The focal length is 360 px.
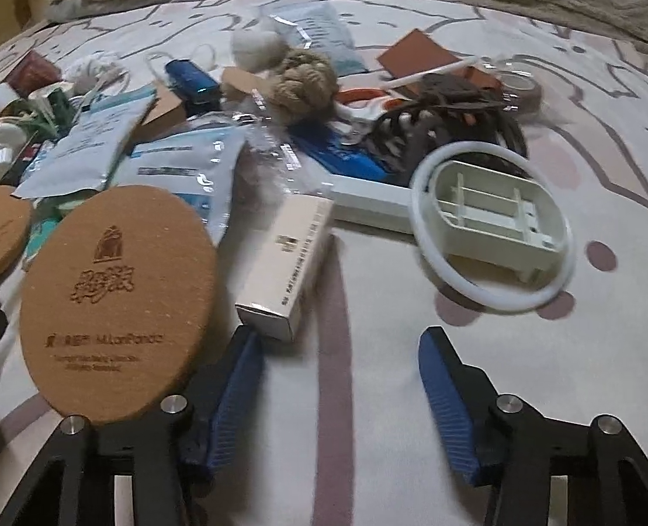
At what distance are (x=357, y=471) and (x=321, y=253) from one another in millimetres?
81

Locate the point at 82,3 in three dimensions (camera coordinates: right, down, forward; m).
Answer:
(-0.642, -0.654, 0.588)

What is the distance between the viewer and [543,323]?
0.395ft

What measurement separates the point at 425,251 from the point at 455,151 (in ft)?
0.181

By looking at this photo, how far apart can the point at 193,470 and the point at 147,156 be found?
0.450 feet

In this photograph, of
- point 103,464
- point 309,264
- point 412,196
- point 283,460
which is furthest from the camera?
point 412,196

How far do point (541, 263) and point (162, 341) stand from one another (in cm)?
14.2

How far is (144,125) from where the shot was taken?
0.602 feet

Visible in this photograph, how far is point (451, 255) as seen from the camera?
13.9 cm

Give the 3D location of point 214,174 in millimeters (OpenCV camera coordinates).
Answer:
(-45, -35, 139)

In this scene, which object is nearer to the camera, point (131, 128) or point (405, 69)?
point (131, 128)

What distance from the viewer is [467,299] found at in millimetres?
131

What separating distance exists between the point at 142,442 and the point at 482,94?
202 millimetres

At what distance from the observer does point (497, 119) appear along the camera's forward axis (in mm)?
161

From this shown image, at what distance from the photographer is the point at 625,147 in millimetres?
204

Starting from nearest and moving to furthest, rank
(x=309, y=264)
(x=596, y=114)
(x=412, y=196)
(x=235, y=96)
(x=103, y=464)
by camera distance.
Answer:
(x=103, y=464) < (x=309, y=264) < (x=412, y=196) < (x=235, y=96) < (x=596, y=114)

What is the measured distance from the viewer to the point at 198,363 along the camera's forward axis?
11.6 cm

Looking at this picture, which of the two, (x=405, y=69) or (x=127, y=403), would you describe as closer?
(x=127, y=403)

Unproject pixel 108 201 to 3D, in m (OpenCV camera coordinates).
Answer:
(-0.093, -0.025, 0.134)

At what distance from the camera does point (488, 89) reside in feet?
0.667

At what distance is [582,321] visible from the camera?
11.8cm

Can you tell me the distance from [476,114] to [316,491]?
173 mm

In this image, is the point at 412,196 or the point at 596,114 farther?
the point at 596,114
